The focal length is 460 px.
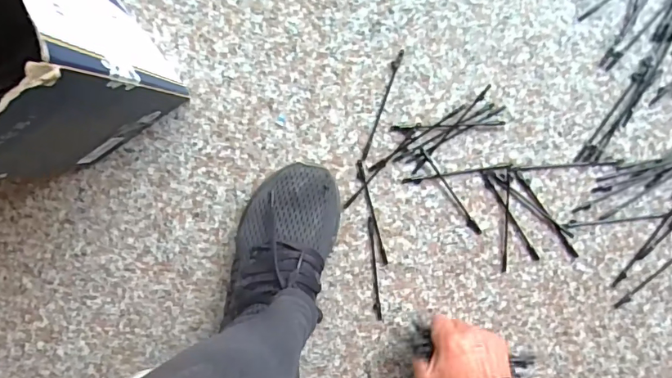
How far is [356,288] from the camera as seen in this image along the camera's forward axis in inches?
19.70

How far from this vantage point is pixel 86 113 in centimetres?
34.6

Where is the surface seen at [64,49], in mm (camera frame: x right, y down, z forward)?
(-154, -79, 266)

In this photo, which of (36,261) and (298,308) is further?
(36,261)

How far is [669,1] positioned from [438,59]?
0.232 metres

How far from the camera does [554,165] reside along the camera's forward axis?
479 millimetres

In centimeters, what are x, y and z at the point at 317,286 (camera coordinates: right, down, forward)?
(-1.8, 9.6, 44.4)

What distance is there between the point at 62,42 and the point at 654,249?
0.568 m

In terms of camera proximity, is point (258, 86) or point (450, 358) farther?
point (258, 86)

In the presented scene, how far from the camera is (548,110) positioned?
473mm

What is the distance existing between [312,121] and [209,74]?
114mm

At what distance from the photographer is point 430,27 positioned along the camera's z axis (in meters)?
0.463

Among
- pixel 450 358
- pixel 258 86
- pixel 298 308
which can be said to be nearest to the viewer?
pixel 298 308

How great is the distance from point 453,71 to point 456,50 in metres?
0.021

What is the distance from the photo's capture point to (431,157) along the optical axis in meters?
0.478

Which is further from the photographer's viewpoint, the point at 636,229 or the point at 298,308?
the point at 636,229

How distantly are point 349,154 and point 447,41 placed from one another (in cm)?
15.1

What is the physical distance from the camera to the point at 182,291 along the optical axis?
1.647ft

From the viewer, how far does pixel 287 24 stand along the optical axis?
1.519 feet

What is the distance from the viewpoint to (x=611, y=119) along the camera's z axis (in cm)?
47.0

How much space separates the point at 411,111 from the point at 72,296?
1.371ft

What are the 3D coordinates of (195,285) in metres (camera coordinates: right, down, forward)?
(-0.154, 0.106, 0.501)

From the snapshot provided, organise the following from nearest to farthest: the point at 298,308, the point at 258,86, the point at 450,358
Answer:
the point at 298,308 < the point at 450,358 < the point at 258,86
